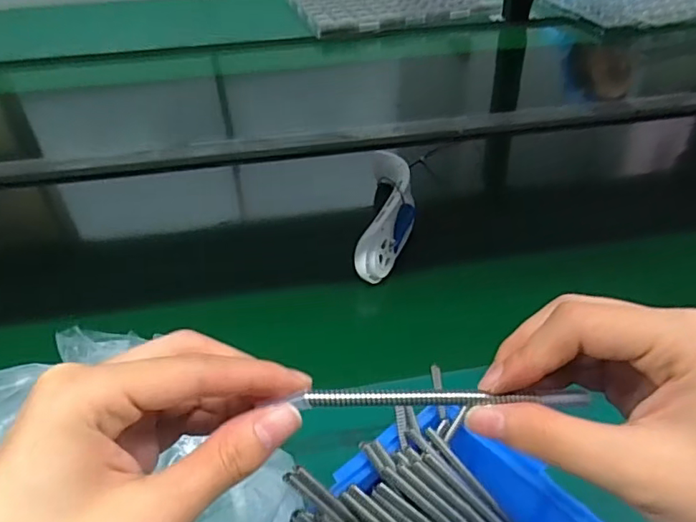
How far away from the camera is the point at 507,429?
192 millimetres

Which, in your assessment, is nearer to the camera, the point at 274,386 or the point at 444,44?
the point at 274,386

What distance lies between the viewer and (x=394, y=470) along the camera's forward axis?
11.95 inches

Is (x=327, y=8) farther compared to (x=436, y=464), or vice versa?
(x=327, y=8)

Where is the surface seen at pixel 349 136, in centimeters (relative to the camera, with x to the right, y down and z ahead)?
(0.3, -17.1, 75.3)

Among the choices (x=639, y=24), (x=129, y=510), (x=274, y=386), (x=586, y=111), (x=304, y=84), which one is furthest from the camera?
(x=304, y=84)

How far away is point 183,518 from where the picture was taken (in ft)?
0.546

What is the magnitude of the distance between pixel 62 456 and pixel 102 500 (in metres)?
0.017

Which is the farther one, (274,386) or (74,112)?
(74,112)

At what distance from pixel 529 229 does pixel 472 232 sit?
0.132m

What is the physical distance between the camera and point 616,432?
0.178m

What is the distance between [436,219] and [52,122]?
1.138 meters

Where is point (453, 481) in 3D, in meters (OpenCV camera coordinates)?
(0.060, 0.125, 0.309)

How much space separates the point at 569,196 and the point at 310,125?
2.529ft

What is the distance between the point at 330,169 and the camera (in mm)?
1388

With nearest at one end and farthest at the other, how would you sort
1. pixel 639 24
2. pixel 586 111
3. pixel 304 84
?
pixel 586 111, pixel 639 24, pixel 304 84

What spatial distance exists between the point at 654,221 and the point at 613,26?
401 millimetres

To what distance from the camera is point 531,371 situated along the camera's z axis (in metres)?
0.188

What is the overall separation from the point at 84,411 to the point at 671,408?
0.589 feet

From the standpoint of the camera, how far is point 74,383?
0.165m

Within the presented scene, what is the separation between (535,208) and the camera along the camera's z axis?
1.238 metres

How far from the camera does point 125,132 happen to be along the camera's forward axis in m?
1.688

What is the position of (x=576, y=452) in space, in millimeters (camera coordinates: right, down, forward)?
(76, 64, 180)
